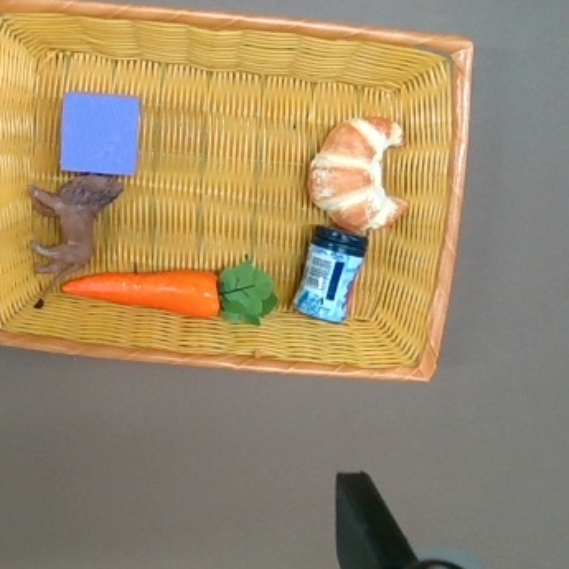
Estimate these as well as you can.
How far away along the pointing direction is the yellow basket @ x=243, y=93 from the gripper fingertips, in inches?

Around 16.5 inches to go.

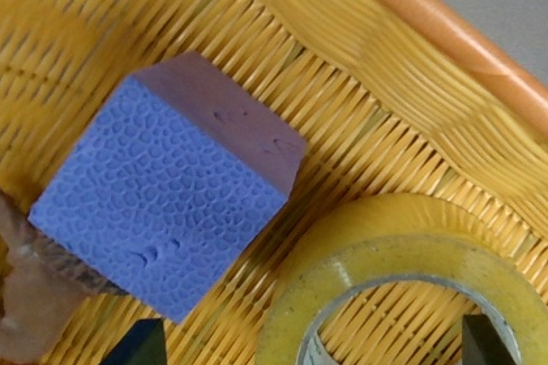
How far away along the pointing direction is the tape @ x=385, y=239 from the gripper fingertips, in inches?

Around 0.4 inches to go.

